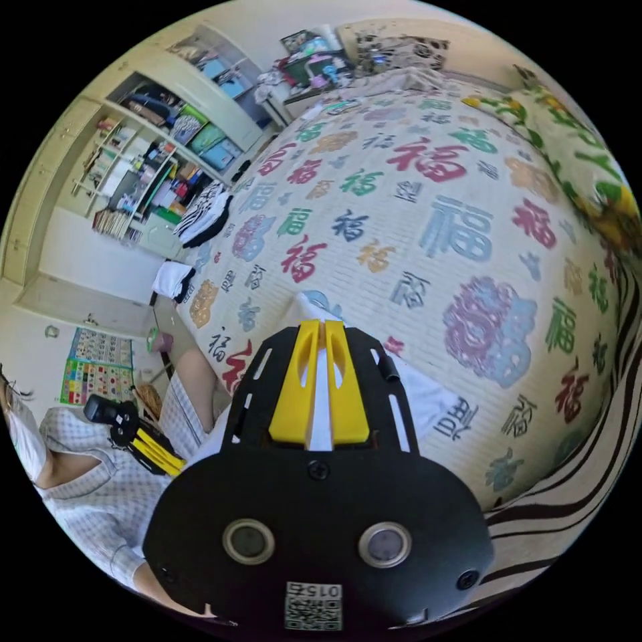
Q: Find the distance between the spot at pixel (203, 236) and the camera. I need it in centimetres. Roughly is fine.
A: 65 centimetres
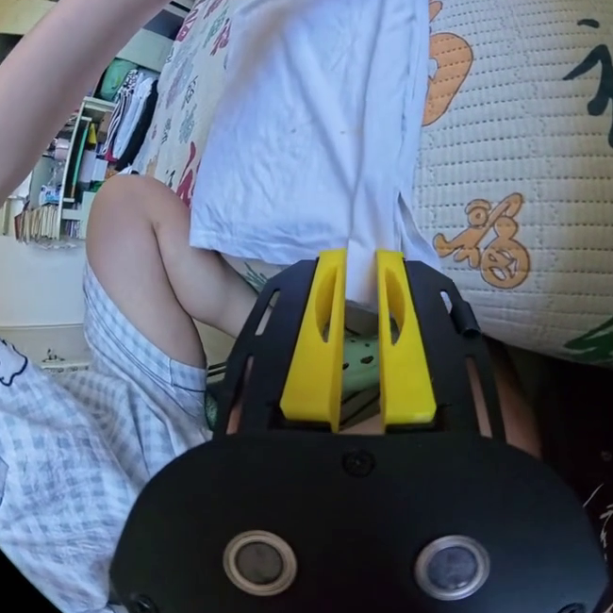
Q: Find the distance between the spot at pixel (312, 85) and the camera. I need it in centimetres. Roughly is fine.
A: 17 centimetres
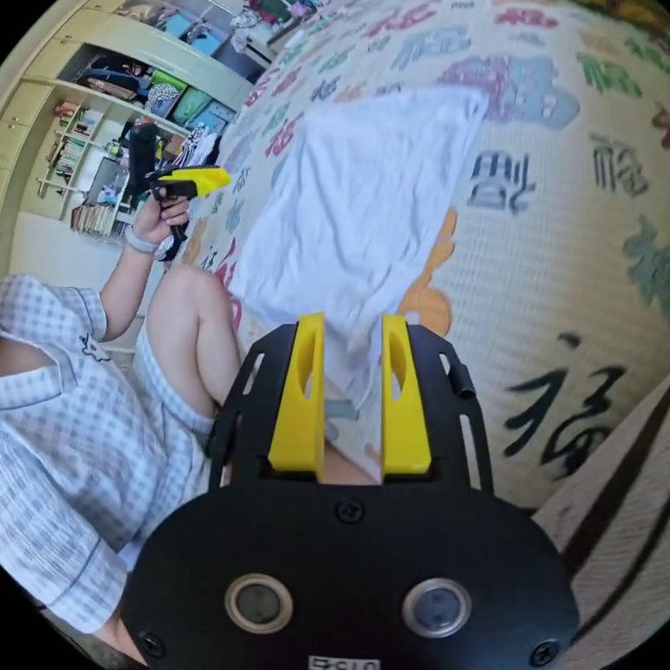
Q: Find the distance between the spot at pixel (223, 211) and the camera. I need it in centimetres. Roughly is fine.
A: 51 centimetres
